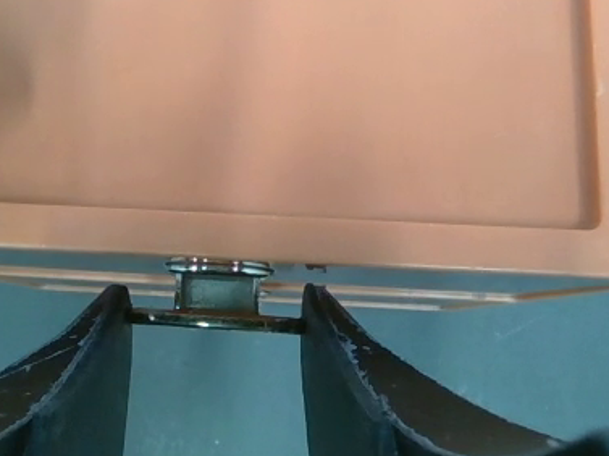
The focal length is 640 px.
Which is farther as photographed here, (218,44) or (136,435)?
(136,435)

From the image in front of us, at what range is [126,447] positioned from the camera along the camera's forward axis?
24.1cm

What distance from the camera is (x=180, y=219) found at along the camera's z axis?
0.360 feet

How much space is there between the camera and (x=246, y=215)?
4.36 inches

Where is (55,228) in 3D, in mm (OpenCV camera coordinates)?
(-44, 0, 108)

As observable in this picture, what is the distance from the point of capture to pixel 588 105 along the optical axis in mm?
119

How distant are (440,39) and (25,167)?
0.081 metres

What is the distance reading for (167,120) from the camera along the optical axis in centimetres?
11.4

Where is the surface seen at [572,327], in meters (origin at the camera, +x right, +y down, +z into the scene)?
(0.104, 0.039, 0.261)

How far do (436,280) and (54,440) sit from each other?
0.083m

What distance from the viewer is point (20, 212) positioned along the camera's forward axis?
0.107m

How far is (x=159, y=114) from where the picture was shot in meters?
0.114

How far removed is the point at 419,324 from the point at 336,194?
15.4cm

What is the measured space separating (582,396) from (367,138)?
7.38 inches

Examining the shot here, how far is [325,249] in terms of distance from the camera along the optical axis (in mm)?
110

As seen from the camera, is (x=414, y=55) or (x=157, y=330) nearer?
(x=414, y=55)

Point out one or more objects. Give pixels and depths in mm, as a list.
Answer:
- small metal knob (217, 272): 123 mm
